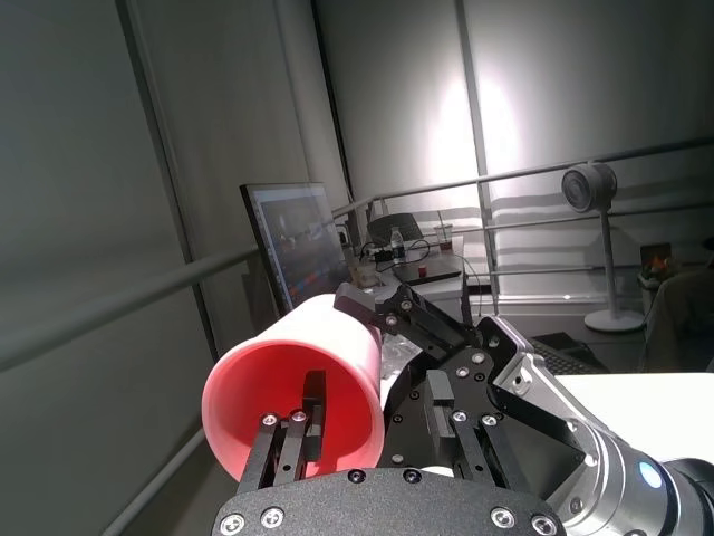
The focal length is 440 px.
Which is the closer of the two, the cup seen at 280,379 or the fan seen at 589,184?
Pretty sure it's the cup.
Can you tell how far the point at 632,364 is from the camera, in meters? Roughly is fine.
That's 2.14 meters.
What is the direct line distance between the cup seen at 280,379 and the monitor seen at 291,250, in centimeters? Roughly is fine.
Around 91 centimeters, point to point.
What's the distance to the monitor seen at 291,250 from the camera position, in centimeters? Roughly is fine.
That's 110 centimeters.
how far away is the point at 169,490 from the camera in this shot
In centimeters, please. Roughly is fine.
Maybe 109 centimeters.
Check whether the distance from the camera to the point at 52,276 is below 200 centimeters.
yes
